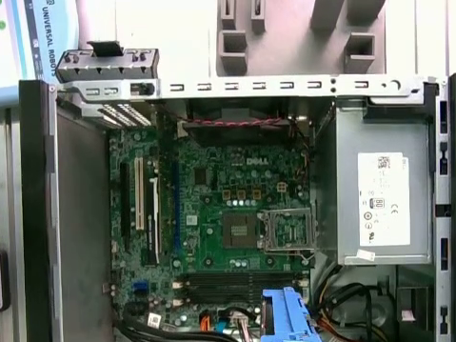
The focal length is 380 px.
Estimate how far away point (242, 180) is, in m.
0.456
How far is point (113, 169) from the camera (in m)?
0.457
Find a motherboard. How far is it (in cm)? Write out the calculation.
Position in the image: (212, 223)
Edge pixels: (111, 225), (313, 223)
Size in the image = sqrt((313 - 111)^2 + (225 - 223)^2) = 202 px
Real size: about 24.5 cm
Distance = focal length * real size / size in the image = 380 * 24.5 / 202 = 46.1 cm
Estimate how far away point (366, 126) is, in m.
0.315
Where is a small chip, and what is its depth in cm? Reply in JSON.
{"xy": [190, 218], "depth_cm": 45.7}
